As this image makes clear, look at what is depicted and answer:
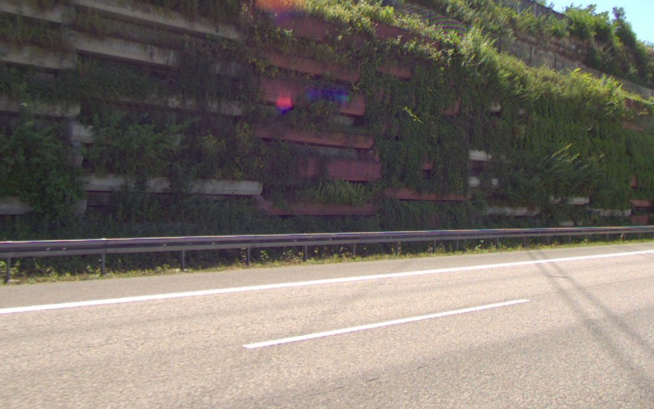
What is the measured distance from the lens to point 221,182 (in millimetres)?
19255

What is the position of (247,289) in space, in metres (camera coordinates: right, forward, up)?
(-1.45, 11.35, -1.47)

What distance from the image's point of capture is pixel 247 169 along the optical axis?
64.9 feet

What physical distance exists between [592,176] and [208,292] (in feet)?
98.8

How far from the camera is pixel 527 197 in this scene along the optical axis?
31.6 meters

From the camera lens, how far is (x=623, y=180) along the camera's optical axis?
40115mm

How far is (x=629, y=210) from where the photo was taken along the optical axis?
40.3m

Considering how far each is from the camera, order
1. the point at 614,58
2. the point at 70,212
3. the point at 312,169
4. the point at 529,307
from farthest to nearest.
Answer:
1. the point at 614,58
2. the point at 312,169
3. the point at 70,212
4. the point at 529,307

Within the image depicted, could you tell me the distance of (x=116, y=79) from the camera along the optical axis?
17030mm

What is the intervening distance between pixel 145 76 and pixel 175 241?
596 cm

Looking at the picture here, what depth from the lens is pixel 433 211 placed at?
85.0 ft

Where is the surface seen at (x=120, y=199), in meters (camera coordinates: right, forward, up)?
(-5.51, 16.58, 0.13)

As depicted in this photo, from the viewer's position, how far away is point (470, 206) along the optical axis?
92.3 feet

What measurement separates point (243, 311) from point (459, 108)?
2209cm

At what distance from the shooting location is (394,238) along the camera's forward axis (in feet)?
65.1

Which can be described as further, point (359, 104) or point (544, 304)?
point (359, 104)

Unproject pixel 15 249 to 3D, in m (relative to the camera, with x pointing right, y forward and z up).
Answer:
(-6.04, 11.91, -0.85)

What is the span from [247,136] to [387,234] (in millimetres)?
5195

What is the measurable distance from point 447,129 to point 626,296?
17.1 metres

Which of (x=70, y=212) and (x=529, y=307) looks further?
(x=70, y=212)

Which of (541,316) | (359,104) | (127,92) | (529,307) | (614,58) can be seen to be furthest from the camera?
(614,58)

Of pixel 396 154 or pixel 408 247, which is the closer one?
pixel 408 247

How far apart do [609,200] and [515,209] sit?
1136 cm
